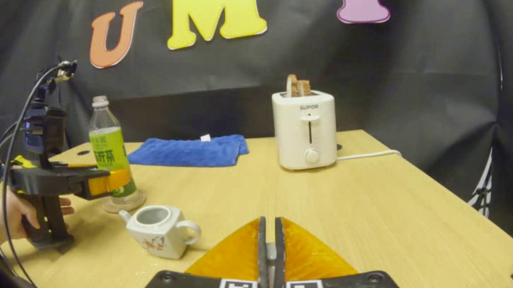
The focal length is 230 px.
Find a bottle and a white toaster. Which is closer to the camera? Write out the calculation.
Bottle: pixel (105, 134), depth: about 28.3 cm
White toaster: pixel (304, 113), depth: about 42.8 cm
Comparison: 28.3 < 42.8
Answer: bottle
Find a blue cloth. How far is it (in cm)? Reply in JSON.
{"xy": [194, 154], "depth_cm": 57.1}
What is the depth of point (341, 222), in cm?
26.6
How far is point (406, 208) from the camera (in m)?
0.265
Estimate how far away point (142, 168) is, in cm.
50.8
